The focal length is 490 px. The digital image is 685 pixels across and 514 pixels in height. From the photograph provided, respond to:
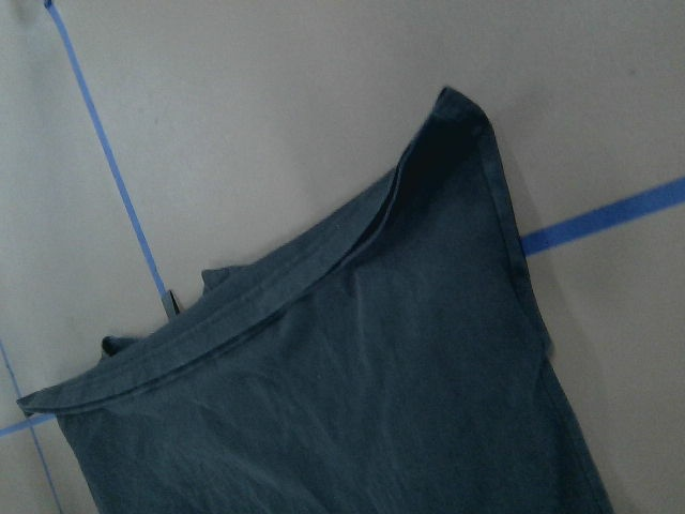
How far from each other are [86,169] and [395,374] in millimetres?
341

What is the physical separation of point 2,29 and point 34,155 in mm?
128

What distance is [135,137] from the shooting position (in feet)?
1.30

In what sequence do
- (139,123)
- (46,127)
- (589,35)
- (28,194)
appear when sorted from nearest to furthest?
(589,35) → (139,123) → (46,127) → (28,194)

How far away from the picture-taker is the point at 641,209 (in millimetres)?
206

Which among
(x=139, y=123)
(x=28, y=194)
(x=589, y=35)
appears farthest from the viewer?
(x=28, y=194)

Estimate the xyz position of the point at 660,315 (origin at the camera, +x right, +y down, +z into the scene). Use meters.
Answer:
(0.134, 0.025, 0.209)

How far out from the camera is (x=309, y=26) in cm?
28.3

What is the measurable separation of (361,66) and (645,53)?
0.441ft

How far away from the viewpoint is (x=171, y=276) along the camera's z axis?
1.323 feet

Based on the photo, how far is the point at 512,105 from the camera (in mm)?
229

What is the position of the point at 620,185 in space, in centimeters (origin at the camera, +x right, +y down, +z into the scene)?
(11.7, -3.0, 21.0)

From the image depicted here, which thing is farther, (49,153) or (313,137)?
(49,153)

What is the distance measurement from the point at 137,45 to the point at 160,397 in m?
0.29

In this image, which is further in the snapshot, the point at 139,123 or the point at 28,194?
the point at 28,194

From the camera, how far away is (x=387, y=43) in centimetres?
25.8

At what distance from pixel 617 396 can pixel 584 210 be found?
8.6cm

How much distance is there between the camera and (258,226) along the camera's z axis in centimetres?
33.6

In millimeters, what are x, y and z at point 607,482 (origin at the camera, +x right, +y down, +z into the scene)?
(125, 107, 233)

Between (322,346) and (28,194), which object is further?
(28,194)

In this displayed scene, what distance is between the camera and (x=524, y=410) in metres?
0.25

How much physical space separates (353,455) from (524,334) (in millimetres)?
146

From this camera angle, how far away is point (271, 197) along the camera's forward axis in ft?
1.06
